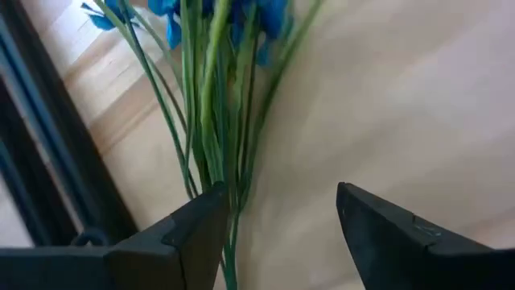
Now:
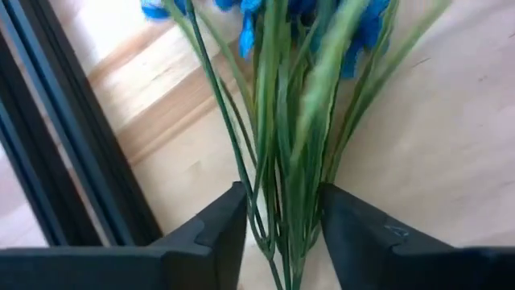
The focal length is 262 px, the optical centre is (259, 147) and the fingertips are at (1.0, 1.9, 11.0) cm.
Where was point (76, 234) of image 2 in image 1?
[54, 223]
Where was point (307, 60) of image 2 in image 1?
[231, 54]
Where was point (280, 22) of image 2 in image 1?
[197, 18]
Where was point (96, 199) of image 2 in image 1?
[71, 187]
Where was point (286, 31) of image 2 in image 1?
[203, 27]
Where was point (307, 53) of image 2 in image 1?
[230, 47]
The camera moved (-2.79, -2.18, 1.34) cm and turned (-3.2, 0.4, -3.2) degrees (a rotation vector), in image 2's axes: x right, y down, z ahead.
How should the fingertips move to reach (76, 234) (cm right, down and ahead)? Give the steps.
Match in image 1: (54, 223)
Lens distortion: small
With the camera's turn undone = (54, 223) rotated by (3.2, -0.4, 3.2) degrees = (50, 196)
Parallax in y = 196 - 234 = -38 px
Pixels from centre = 196 - 147 = 49 px
Depth = (focal length · move down - pixels from centre · move ahead) / parallax = (262 · (-2.18) - 49 · 1.34) / (-38) = (-571.16 - 65.66) / (-38) = -636.82 / (-38) = 16.8 cm
Right of the camera ≈ -12.0 cm
Down from the camera ≈ 5.7 cm
Offset = (right, down, depth) - fingertips = (-12.0, 5.7, 16.8) - (1.0, 1.9, 11.0) = (-13.0, 3.8, 5.8) cm
Between the fingers? no
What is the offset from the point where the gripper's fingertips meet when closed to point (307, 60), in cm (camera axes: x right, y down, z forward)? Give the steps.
Match in image 1: (231, 54)
Lens distortion: small
With the camera's turn undone = (231, 54) rotated by (3.2, -0.4, 3.2) degrees = (234, 36)
Parallax in x = 234 - 307 = -73 px
Pixels from centre = 234 - 259 = -25 px
Depth = (focal length · move right - pixels from centre · move ahead) / parallax = (262 · (-2.79) - (-25) · 1.34) / (-73) = (-730.98 - (-33.5)) / (-73) = -697.48 / (-73) = 9.6 cm
Right of the camera = (x - centre x) · depth / focal length = (307 - 259) · 9.6 / 262 = 1.8 cm
Down from the camera = (y - centre y) · depth / focal length = (60 - 147) · 9.6 / 262 = -3.2 cm
Offset = (right, down, depth) - fingertips = (1.8, -3.2, 9.6) - (1.0, 1.9, 11.0) = (0.8, -5.1, -1.4) cm
Between the fingers? no
